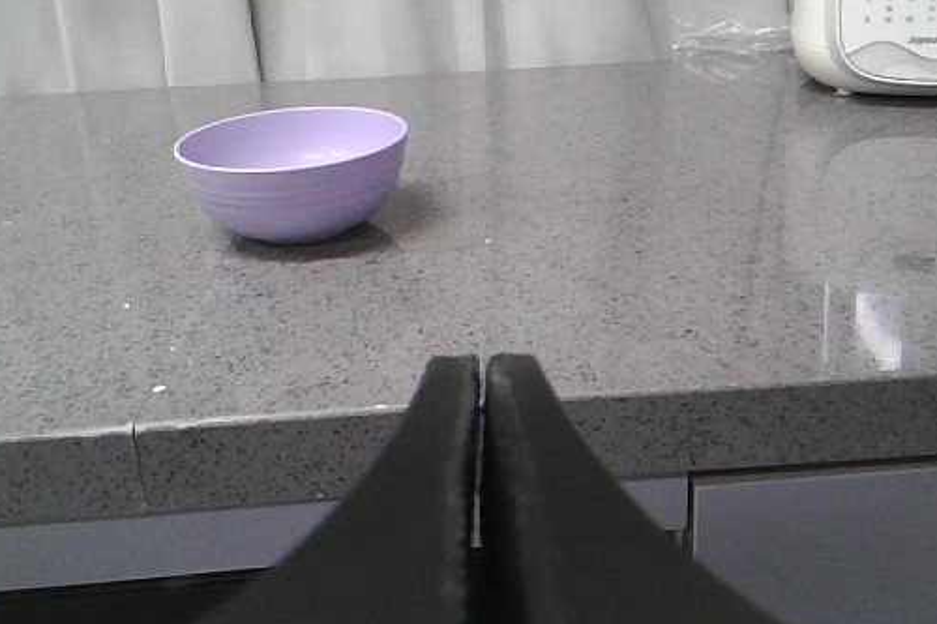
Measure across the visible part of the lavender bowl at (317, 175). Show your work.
Actual size: about 11.4 cm
Opposite edges: (186, 175), (398, 175)
Apparent size = 398 - 186 = 212 px
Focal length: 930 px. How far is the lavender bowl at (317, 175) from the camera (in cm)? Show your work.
Distance from the camera = focal length * actual size / apparent size = 930 * 11.4 / 212 = 50.0 cm
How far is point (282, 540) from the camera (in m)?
0.40
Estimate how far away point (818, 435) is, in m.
0.39
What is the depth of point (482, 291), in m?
0.47
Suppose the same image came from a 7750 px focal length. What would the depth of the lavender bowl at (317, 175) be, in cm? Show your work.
Distance from the camera = focal length * actual size / apparent size = 7750 * 11.4 / 212 = 416.7 cm
